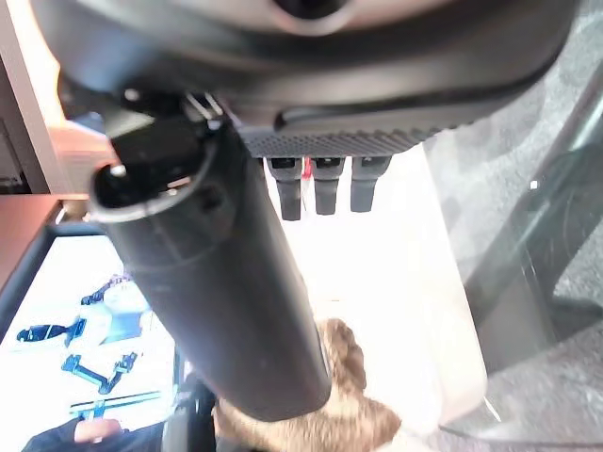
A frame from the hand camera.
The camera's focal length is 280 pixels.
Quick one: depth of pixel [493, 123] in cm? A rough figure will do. roughly 27 cm
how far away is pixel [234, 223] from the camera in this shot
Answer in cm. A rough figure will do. roughly 6 cm
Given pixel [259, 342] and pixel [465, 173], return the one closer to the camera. pixel [259, 342]
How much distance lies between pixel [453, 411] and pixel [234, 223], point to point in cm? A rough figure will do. roughly 29 cm
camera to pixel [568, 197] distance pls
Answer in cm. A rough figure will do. roughly 22 cm
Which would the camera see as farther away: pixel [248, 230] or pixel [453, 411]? pixel [453, 411]
